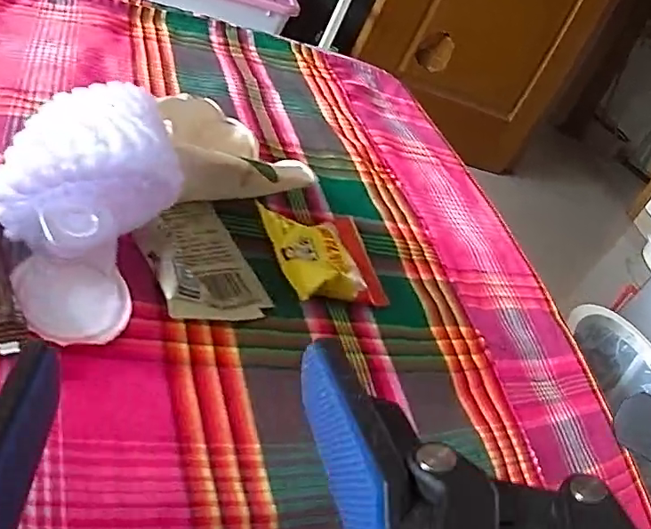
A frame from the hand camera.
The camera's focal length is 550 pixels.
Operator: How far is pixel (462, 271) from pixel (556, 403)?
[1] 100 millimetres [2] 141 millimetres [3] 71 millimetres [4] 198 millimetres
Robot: [1] 100 millimetres
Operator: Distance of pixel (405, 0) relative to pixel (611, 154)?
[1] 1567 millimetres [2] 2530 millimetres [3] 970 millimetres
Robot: [2] 2530 millimetres
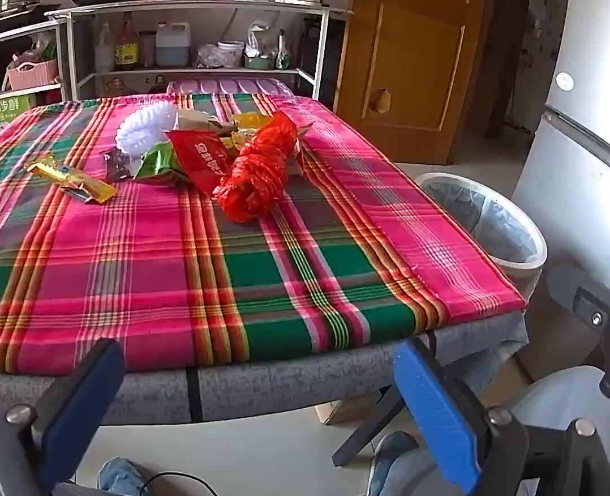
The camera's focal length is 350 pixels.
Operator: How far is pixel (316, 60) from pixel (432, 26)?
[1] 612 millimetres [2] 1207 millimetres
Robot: [1] 612 millimetres
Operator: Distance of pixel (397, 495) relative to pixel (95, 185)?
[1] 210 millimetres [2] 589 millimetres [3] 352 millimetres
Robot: [2] 589 millimetres
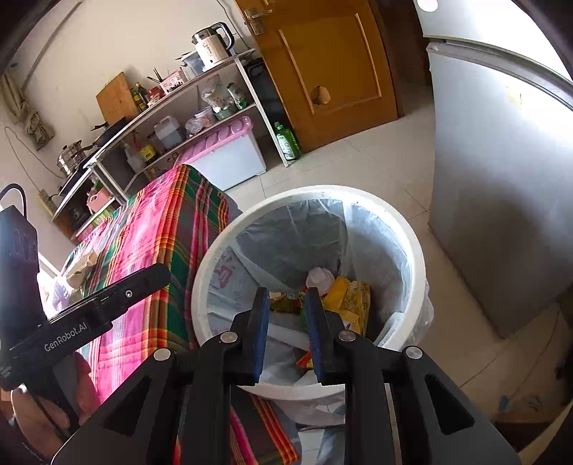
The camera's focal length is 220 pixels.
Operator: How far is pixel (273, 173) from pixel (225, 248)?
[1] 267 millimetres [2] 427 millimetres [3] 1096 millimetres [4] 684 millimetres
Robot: [3] 1096 millimetres
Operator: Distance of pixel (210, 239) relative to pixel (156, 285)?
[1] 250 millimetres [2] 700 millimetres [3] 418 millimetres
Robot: [1] 250 millimetres
